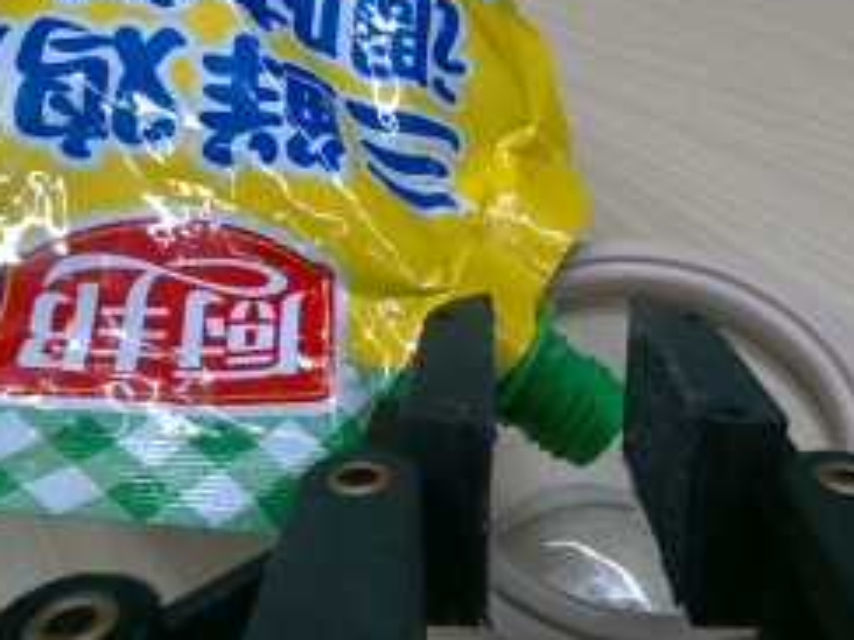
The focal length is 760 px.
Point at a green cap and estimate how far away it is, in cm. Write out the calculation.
Position in the image: (561, 393)
Endpoints: (522, 428), (594, 357)
Span in pixels = sqrt((594 - 522)^2 + (428 - 357)^2) = 101 px
Physical span ≈ 1.5 cm
Distance from the camera = focal length * physical span / span in pixels = 760 * 1.5 / 101 = 11.3 cm
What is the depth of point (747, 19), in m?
0.389
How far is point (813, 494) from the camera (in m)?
0.069
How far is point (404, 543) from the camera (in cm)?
6.0
